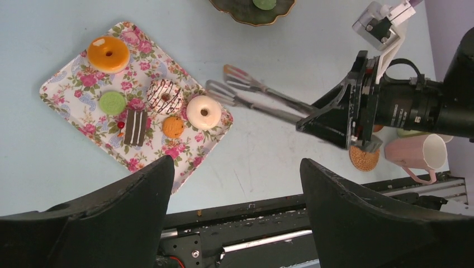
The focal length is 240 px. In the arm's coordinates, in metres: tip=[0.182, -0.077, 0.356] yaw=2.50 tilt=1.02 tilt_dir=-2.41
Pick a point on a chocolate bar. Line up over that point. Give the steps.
Chocolate bar: at (137, 116)
Where the gripper would land: (184, 162)
Offset right in the image ≈ -0.088 m
Offset up in the image ≈ 0.083 m
Image right, in the arm's axes = (cos(yaw), sin(yaw)) = (cos(2.50), sin(2.50)) = (-0.801, 0.598)
Image up, in the arm's axes = (-sin(yaw), cos(yaw)) = (-0.598, -0.801)
Move = offset right × image right + offset up × image up = -0.088 × (-0.801, 0.598) + 0.083 × (-0.598, -0.801) = (0.021, -0.119) m
New position = tip + move = (0.182, -0.077) + (0.021, -0.119) = (0.203, -0.196) m
Distance to move = √(0.021² + (-0.119)²) = 0.121 m
Already lined up (within 0.02 m)? 0.121 ≥ 0.02, so no
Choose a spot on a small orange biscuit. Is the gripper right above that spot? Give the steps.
Small orange biscuit: at (173, 124)
Where the gripper would land: (184, 162)
Offset right in the image ≈ -0.023 m
Offset up in the image ≈ 0.075 m
Image right, in the arm's axes = (cos(yaw), sin(yaw)) = (cos(2.50), sin(2.50)) = (-0.801, 0.598)
Image up, in the arm's axes = (-sin(yaw), cos(yaw)) = (-0.598, -0.801)
Move = offset right × image right + offset up × image up = -0.023 × (-0.801, 0.598) + 0.075 × (-0.598, -0.801) = (-0.026, -0.074) m
New position = tip + move = (0.182, -0.077) + (-0.026, -0.074) = (0.156, -0.151) m
Distance to move = √((-0.026)² + (-0.074)²) = 0.078 m
Lined up (within 0.02 m)? 0.078 ≥ 0.02, so no
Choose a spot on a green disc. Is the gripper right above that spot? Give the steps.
Green disc: at (112, 103)
Where the gripper would land: (184, 162)
Offset right in the image ≈ -0.134 m
Offset up in the image ≈ 0.109 m
Image right, in the arm's axes = (cos(yaw), sin(yaw)) = (cos(2.50), sin(2.50)) = (-0.801, 0.598)
Image up, in the arm's axes = (-sin(yaw), cos(yaw)) = (-0.598, -0.801)
Move = offset right × image right + offset up × image up = -0.134 × (-0.801, 0.598) + 0.109 × (-0.598, -0.801) = (0.042, -0.167) m
New position = tip + move = (0.182, -0.077) + (0.042, -0.167) = (0.224, -0.244) m
Distance to move = √(0.042² + (-0.167)²) = 0.172 m
Lined up (within 0.02 m)? 0.172 ≥ 0.02, so no
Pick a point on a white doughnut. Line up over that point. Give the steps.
White doughnut: at (204, 110)
Where the gripper would land: (184, 162)
Offset right in the image ≈ 0.037 m
Offset up in the image ≈ 0.105 m
Image right, in the arm's axes = (cos(yaw), sin(yaw)) = (cos(2.50), sin(2.50)) = (-0.801, 0.598)
Image up, in the arm's axes = (-sin(yaw), cos(yaw)) = (-0.598, -0.801)
Move = offset right × image right + offset up × image up = 0.037 × (-0.801, 0.598) + 0.105 × (-0.598, -0.801) = (-0.092, -0.062) m
New position = tip + move = (0.182, -0.077) + (-0.092, -0.062) = (0.090, -0.139) m
Distance to move = √((-0.092)² + (-0.062)²) = 0.111 m
Already lined up (within 0.02 m)? 0.111 ≥ 0.02, so no
